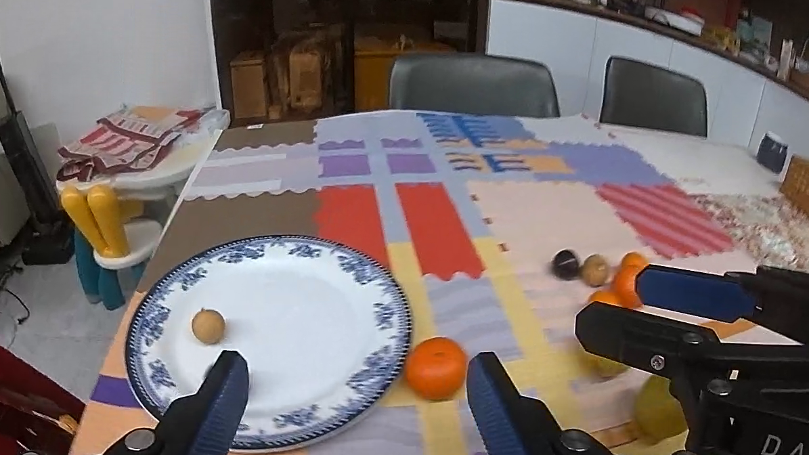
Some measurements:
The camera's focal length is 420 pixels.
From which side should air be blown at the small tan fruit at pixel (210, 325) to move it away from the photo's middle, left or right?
right
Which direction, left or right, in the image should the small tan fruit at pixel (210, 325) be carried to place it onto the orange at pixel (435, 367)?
right
